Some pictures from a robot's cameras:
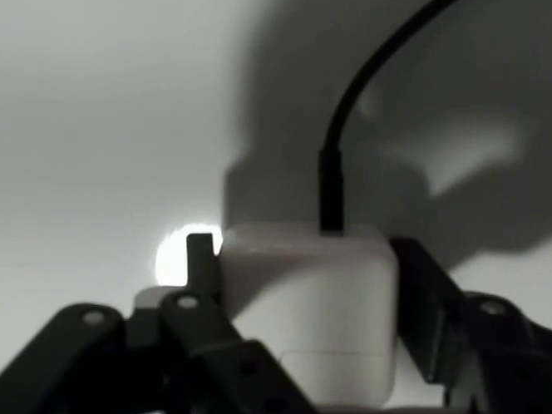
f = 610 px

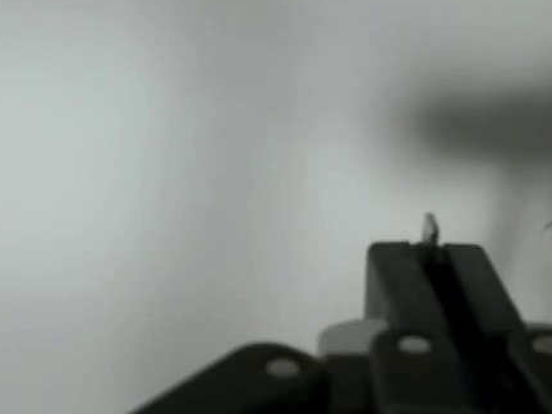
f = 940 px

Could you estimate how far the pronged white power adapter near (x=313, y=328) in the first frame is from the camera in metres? About 0.154 m
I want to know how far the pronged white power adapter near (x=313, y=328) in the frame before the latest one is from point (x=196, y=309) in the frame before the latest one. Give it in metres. About 0.042 m
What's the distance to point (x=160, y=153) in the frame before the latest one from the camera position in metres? About 0.177 m
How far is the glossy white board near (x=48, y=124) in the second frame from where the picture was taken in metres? About 0.239 m
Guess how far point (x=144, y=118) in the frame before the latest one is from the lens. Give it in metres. About 0.174 m
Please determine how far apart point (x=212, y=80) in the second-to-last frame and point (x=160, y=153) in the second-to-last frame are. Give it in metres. About 0.027 m
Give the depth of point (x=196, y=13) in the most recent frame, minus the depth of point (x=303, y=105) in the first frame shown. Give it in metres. 0.060 m
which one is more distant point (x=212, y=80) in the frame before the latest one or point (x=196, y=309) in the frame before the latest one Point (x=212, y=80) in the frame before the latest one
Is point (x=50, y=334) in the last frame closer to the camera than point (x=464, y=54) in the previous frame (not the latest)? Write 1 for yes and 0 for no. 0
